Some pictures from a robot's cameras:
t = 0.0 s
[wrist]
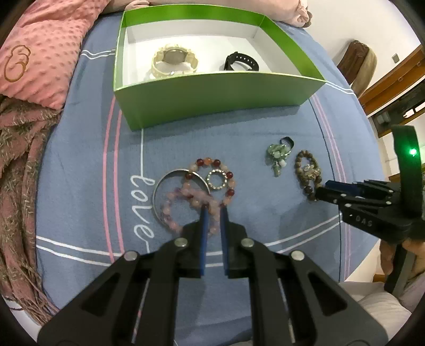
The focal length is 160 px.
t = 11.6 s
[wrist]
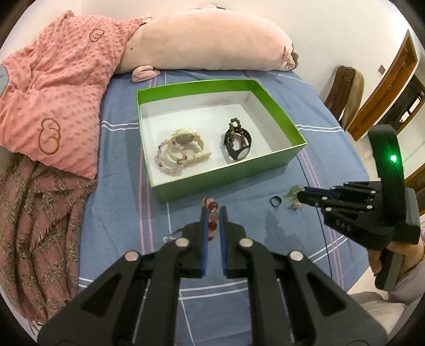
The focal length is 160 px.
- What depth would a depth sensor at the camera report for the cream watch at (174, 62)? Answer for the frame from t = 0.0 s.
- 0.195 m.
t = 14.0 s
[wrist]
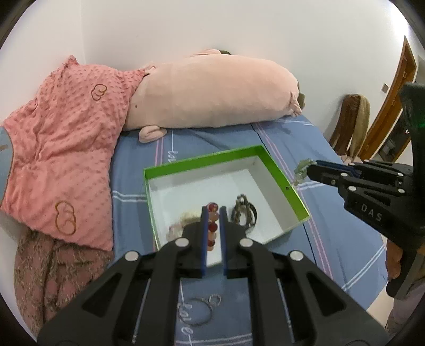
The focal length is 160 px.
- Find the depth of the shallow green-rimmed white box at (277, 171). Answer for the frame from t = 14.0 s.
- 0.343 m.
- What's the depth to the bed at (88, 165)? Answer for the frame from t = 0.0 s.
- 0.147 m.
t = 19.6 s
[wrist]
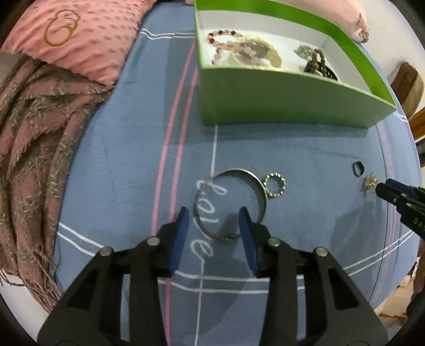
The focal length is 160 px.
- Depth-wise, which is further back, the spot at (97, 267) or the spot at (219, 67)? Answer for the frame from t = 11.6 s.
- The spot at (219, 67).
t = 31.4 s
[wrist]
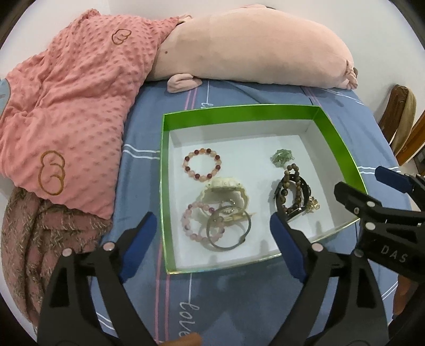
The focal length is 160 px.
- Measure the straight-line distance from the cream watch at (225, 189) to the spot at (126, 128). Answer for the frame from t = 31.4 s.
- 0.240 m.
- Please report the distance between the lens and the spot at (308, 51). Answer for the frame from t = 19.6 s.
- 0.183 m.
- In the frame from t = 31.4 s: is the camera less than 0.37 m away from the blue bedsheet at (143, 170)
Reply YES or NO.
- YES.
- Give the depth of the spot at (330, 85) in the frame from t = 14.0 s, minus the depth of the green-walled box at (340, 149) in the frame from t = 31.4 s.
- 0.509 m.
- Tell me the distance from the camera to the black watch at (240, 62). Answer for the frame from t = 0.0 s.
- 0.236 m.
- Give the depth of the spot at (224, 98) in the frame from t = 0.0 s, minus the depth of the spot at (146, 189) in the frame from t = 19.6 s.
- 0.035 m.
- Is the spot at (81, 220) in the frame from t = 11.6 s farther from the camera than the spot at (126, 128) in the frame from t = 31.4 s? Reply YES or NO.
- NO.
